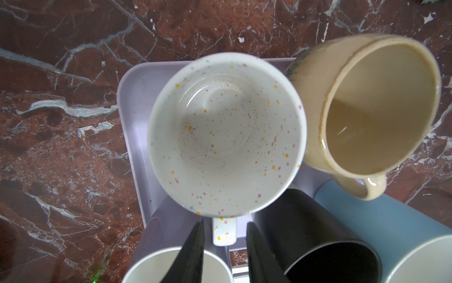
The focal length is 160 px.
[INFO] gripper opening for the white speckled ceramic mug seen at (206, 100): 9 cm
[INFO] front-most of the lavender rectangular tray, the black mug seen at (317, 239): the black mug
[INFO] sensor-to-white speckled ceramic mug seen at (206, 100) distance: 13 cm
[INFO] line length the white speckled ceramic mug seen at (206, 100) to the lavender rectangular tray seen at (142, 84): 8 cm
